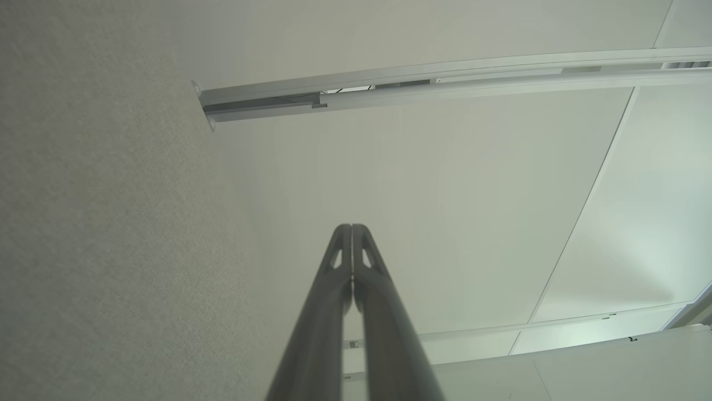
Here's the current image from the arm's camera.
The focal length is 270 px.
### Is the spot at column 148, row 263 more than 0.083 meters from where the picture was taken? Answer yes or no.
Yes

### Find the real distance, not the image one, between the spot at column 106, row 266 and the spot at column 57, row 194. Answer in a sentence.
The estimated distance from the spot at column 57, row 194 to the spot at column 106, row 266 is 0.051 meters.

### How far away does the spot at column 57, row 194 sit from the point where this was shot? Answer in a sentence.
Relative to the camera, the spot at column 57, row 194 sits at a depth of 0.137 meters.

